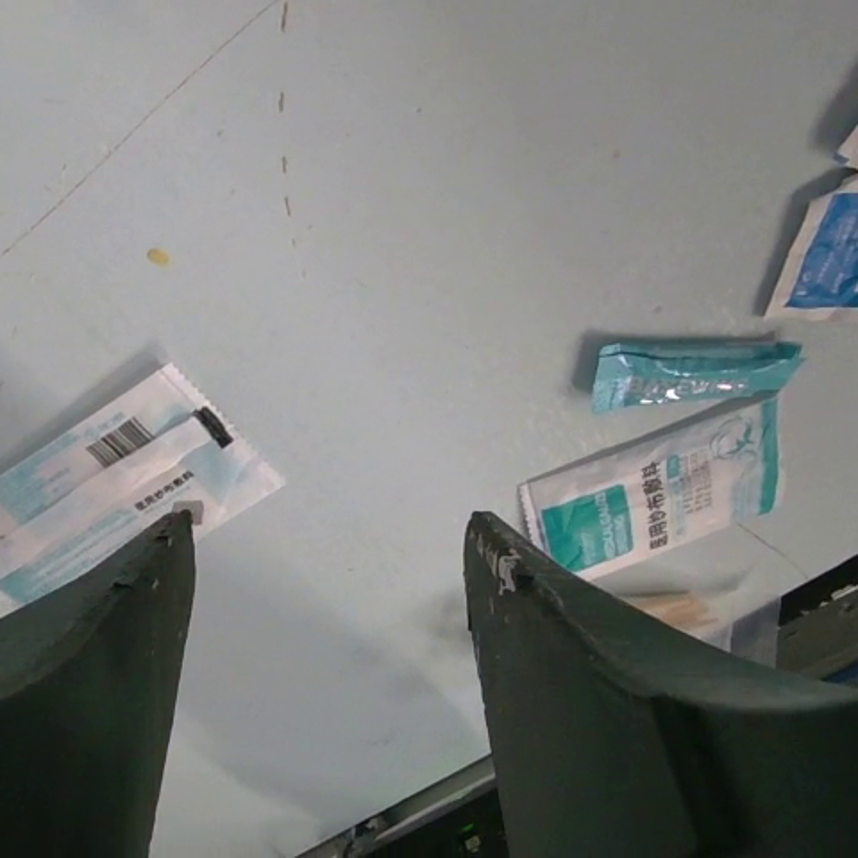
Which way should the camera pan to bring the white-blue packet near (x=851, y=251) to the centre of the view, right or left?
right
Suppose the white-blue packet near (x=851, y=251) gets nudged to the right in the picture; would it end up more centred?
no
